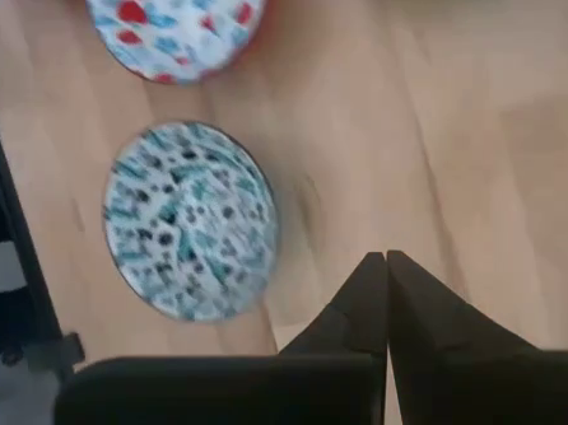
alignment offset from the gripper's centerline to the red-flowered mini bowl located at (176, 15) (inches): left by 4.9, up by 2.9
fingers to the red-flowered mini bowl located at (176, 15) forward along the approach axis (inches): 8.1
